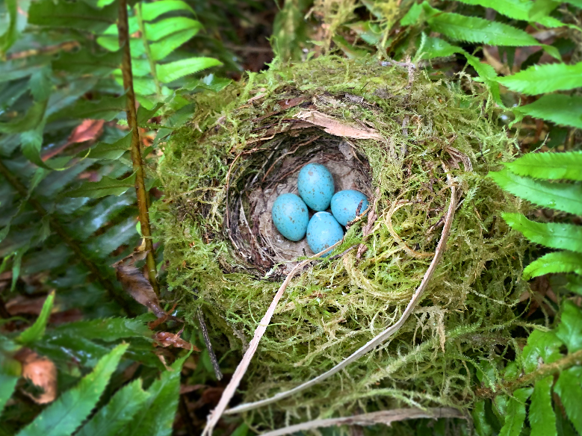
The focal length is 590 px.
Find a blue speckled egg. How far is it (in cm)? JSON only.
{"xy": [291, 216], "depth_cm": 35.6}
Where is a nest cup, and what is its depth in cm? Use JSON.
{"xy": [376, 248], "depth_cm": 27.2}
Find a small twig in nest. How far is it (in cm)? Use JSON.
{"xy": [346, 420], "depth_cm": 27.5}
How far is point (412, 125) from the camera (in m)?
0.287
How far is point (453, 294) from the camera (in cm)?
25.4
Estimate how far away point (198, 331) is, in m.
0.288
